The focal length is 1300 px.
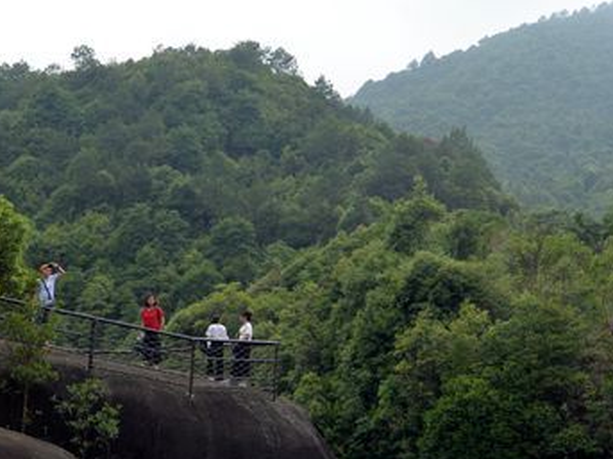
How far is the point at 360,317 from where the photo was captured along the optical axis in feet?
156

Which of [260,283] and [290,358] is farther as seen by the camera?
[260,283]

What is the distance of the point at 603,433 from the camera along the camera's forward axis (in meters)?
40.4

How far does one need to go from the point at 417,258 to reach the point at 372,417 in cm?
632

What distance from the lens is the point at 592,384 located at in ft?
138

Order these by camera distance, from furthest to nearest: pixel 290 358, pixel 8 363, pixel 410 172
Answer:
pixel 410 172, pixel 290 358, pixel 8 363

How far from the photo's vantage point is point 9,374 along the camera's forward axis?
1997cm

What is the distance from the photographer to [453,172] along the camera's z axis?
78.2m

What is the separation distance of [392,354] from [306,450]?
71.1 feet

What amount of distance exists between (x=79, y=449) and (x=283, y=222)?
54838 mm

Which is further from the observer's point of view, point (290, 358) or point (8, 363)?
point (290, 358)

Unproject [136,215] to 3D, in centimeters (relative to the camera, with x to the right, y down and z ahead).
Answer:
(-895, -75, 6846)

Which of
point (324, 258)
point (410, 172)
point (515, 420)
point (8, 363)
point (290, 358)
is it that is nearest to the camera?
point (8, 363)

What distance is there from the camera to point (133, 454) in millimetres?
20899

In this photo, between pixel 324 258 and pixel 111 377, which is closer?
pixel 111 377

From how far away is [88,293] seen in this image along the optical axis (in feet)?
192

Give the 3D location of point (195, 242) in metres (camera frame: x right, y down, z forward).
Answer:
(-5.94, 0.67, 69.64)

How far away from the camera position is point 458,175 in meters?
77.9

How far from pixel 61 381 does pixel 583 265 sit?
33139mm

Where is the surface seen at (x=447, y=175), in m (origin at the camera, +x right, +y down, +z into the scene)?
(8.33, -3.14, 78.29)

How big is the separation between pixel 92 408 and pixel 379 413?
23751 millimetres

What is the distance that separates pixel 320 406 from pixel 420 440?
5907 mm

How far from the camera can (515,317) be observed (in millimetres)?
42613
